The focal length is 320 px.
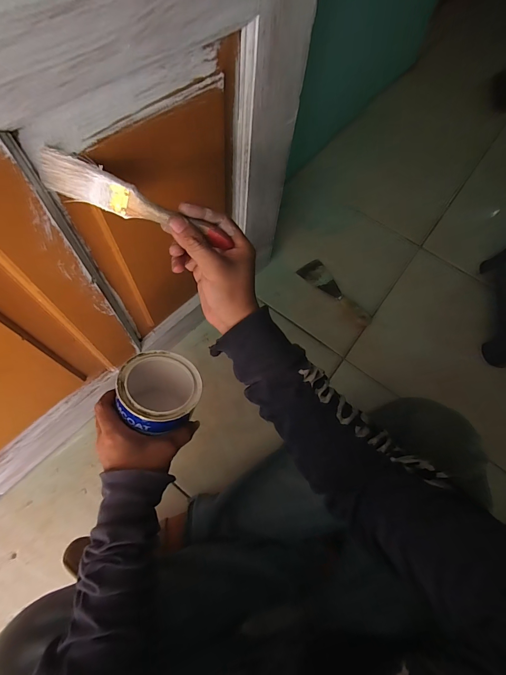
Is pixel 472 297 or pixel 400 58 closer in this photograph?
pixel 472 297

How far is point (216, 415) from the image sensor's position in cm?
61.0

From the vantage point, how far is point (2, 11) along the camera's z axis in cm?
18.2

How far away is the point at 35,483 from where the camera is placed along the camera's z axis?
548 mm

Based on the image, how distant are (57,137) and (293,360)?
0.928 feet

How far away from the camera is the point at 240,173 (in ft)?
1.519

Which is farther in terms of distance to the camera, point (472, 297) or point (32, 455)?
point (472, 297)

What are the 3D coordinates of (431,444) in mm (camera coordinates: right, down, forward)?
(236, 141, 419)

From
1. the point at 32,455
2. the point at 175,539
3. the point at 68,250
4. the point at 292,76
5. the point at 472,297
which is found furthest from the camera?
the point at 472,297

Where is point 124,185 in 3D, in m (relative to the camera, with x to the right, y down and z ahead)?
(-0.115, -0.135, 0.282)

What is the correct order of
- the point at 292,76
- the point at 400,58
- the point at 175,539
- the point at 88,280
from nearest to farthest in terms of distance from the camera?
the point at 88,280, the point at 292,76, the point at 175,539, the point at 400,58

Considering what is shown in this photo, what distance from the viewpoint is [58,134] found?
253 mm

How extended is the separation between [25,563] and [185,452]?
29.2cm

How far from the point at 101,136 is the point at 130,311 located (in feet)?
0.849

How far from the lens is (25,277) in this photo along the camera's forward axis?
0.302 meters

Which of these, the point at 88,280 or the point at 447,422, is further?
the point at 447,422

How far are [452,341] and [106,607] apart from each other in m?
0.817

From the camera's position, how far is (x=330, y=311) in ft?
2.304

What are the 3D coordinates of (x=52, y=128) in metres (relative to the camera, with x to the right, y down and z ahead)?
(-0.157, -0.164, 0.248)

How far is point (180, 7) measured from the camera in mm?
250

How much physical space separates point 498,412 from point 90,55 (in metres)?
1.022

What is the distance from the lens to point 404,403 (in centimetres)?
43.9

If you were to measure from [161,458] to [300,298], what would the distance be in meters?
0.482
